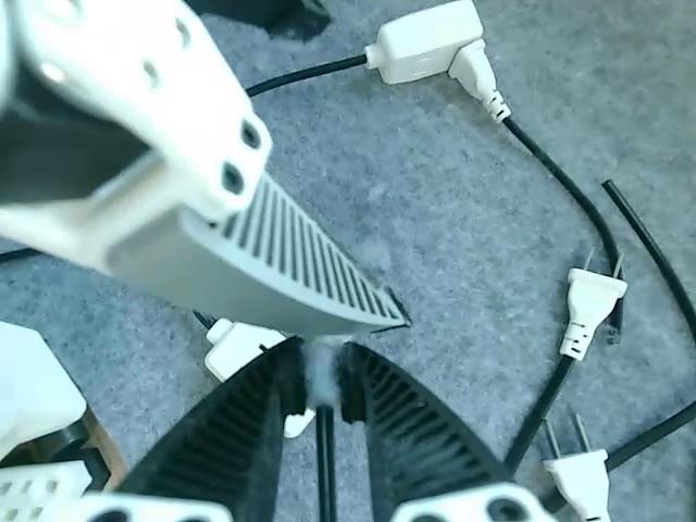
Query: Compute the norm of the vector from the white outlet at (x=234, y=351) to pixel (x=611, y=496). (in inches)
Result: 6.5
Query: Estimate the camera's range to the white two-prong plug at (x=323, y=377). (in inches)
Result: 4.7
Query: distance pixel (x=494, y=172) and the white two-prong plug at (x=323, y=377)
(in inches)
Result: 6.4
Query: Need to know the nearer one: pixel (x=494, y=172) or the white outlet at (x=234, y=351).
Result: white outlet at (x=234, y=351)
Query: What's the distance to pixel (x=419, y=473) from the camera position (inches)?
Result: 3.3
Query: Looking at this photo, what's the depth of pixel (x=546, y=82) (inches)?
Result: 10.2
